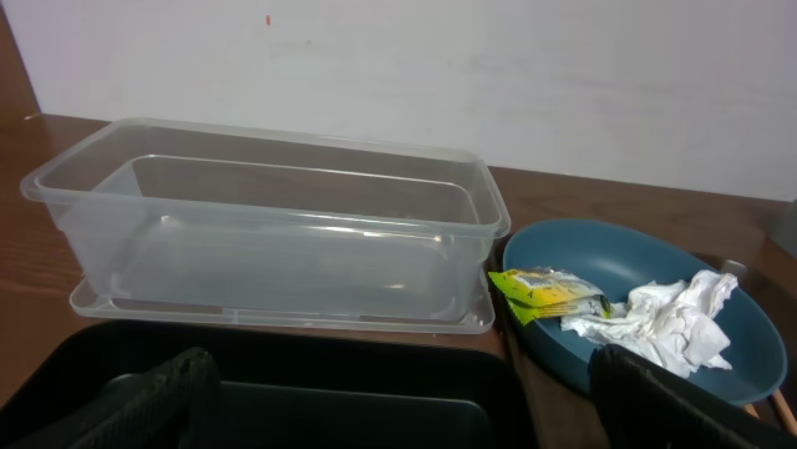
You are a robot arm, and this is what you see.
**Question:** To get the white tissue @ (663, 326) more centred, should the arm rotate the camera a bit left? Return JSON.
**Answer:** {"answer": "no"}

**Question:** I want a half-size crop that includes the white tissue @ (663, 326). Which half do I discard, left or right? Return JSON.
**Answer:** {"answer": "left"}

